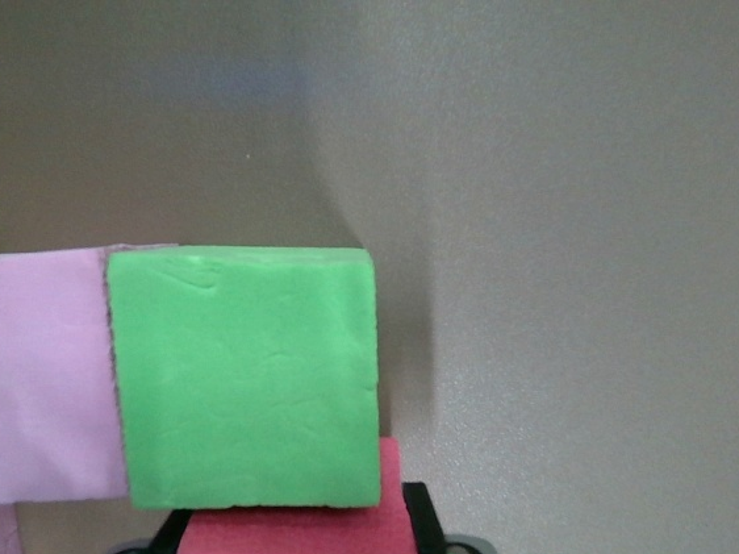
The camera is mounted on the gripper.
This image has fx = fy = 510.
1. Is the gap between the fingertips and the red block at pixel 292,553 smaller than 2 cm? True or false?
false
2. I want to touch the pale block at pixel 11,380. How should I move, in my own frame in cm?
left 6.5, up 5.1 and back 4.2
3. What's the horizontal offset of the green block at pixel 245,375 from the tool tip in this view in cm?
left 1.1
4. For the hand to aim right at the green block at pixel 245,375, up or down according to its camera?
up
